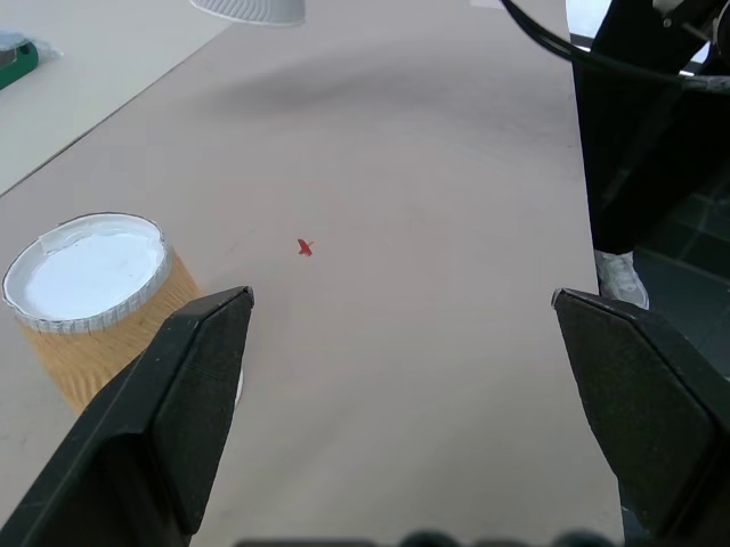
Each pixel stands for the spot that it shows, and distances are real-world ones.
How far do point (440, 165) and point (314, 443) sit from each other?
0.685 ft

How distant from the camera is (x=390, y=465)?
0.586 feet

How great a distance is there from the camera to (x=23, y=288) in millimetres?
144

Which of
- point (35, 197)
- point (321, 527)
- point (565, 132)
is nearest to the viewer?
point (321, 527)

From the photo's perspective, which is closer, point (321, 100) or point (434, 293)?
point (434, 293)

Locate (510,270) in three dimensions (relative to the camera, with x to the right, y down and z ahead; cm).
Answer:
(8.1, -0.3, 25.1)

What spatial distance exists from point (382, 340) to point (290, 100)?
0.796 ft

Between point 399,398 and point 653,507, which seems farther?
point 399,398

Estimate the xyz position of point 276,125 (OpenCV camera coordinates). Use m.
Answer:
(-0.068, -0.116, 0.349)

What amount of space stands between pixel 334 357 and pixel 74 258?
11.3cm

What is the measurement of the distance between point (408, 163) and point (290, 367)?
17.5 centimetres

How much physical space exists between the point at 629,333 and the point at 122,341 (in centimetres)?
14.5

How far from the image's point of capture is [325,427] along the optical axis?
0.190 meters

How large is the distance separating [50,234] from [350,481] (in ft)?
0.468

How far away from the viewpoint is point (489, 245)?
264 mm

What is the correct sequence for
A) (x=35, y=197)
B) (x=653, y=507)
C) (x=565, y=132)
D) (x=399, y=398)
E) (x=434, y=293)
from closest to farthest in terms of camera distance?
1. (x=653, y=507)
2. (x=399, y=398)
3. (x=434, y=293)
4. (x=35, y=197)
5. (x=565, y=132)

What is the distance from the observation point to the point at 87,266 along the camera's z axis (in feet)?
0.501

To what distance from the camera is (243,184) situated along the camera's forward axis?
11.84 inches

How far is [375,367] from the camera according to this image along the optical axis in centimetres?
21.0

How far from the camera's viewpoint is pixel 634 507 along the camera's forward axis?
7.4 centimetres

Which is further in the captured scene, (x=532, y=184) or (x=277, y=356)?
(x=532, y=184)

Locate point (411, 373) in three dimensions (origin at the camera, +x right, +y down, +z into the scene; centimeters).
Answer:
(2.1, 4.5, 20.8)

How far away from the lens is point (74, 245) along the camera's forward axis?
0.160 meters
